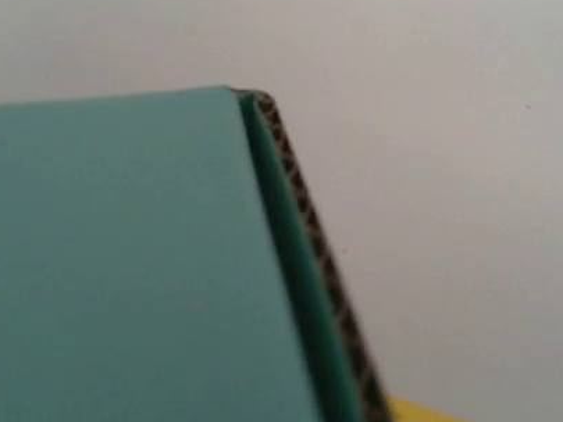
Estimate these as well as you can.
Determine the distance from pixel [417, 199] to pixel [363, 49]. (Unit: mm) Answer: 86
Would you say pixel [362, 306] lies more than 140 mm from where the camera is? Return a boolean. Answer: true
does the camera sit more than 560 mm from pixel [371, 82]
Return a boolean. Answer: false
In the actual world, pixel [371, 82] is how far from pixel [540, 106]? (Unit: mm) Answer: 91
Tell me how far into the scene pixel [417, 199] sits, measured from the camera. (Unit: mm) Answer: 249
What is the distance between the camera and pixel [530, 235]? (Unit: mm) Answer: 249
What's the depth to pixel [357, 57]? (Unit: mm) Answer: 276
